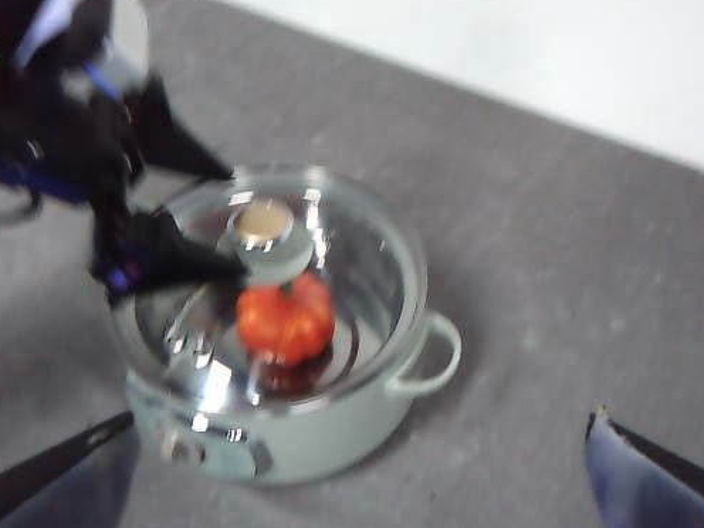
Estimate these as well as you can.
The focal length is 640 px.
How far do the arm's fingertips sit from the pumpkin near [284, 320]? Use centimeters.
36.6 cm from the fingertips.

If I'm looking through this camera, how far away is the pot near [325, 436]? Use centimeters.
The camera is 45.4 cm from the pot near [325, 436].

The pot near [325, 436]: lateral and vertical shift needed to align the TCP? Use centimeters.
Slide 2.7 cm left and 17.8 cm down.

